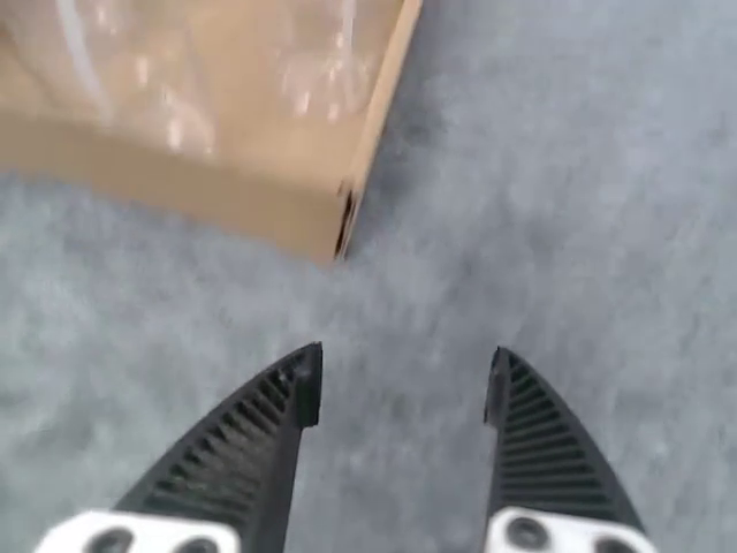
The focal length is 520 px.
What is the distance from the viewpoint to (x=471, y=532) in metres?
0.15

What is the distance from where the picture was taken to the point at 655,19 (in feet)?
0.82

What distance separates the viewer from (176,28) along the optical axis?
0.651 feet

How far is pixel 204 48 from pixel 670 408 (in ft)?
0.68

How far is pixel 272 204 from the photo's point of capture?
0.14m

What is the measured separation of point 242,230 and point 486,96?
117 mm

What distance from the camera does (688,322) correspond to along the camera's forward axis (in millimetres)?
184

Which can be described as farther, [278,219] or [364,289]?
[364,289]

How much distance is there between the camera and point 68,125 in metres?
0.12

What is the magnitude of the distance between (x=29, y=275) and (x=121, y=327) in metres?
0.03

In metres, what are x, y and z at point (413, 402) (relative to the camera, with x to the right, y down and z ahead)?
(0.011, 0.038, 0.158)

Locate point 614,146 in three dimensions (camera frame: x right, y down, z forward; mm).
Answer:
(95, -53, 211)

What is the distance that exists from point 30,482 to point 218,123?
0.12 metres

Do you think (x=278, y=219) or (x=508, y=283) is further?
(x=508, y=283)

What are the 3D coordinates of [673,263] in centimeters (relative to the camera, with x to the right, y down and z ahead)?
(10.8, -0.5, 19.2)

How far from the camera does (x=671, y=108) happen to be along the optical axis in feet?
0.74

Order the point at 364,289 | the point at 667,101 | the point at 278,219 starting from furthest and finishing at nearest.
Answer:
the point at 667,101, the point at 364,289, the point at 278,219

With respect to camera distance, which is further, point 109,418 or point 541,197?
point 541,197

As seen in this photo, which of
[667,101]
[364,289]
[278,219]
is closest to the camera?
[278,219]

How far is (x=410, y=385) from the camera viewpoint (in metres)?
0.16

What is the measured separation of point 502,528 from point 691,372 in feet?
0.45

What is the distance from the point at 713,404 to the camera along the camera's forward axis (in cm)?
17.4

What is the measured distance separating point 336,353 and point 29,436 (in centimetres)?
8.5
